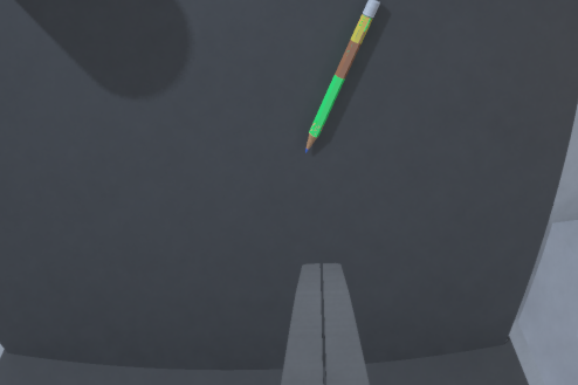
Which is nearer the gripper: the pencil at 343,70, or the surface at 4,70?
The pencil at 343,70.
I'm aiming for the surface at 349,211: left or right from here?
Right.
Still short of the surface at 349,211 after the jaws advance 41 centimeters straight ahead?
No.
